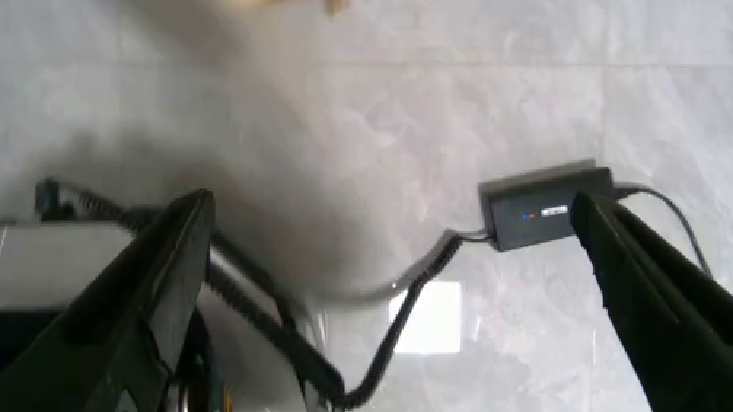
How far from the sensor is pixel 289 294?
2.689 ft

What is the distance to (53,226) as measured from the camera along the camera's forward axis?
0.560 m

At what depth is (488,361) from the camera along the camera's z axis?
0.830m

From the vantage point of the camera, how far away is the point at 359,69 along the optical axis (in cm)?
79.2

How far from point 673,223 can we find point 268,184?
689 mm

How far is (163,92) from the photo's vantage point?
78.9 centimetres

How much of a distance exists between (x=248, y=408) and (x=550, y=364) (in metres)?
0.529

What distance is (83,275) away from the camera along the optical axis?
1.788ft

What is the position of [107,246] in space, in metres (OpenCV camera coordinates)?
(-0.305, 0.048, 0.554)

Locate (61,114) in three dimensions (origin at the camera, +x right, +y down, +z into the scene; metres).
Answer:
(-0.506, -0.152, 0.784)

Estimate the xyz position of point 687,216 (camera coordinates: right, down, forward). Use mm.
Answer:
(552, 18, 824)

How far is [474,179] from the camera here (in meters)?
0.801

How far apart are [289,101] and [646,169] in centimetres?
61.4

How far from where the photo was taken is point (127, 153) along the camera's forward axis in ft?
2.599

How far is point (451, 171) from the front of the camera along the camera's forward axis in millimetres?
804

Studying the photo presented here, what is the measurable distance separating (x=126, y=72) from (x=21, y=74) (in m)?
0.173

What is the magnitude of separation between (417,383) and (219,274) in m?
0.436

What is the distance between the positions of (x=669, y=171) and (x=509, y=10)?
15.12 inches
